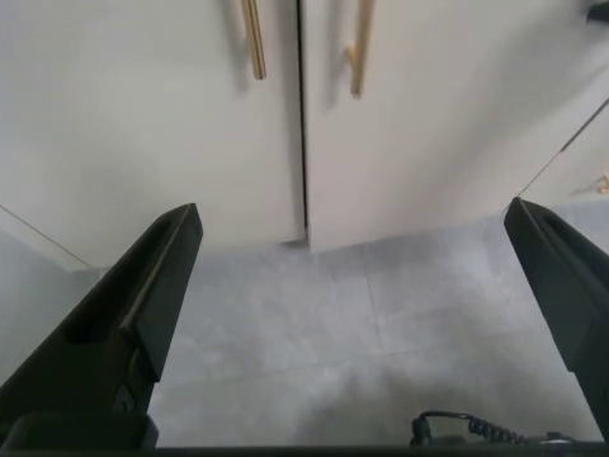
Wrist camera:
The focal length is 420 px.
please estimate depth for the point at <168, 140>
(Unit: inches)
17.9 inches
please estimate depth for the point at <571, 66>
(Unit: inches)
17.5 inches
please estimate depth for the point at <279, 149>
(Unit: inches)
19.6 inches
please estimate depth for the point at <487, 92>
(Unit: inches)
18.2 inches
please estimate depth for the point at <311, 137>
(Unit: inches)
19.1 inches
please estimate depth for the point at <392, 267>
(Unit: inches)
34.5 inches
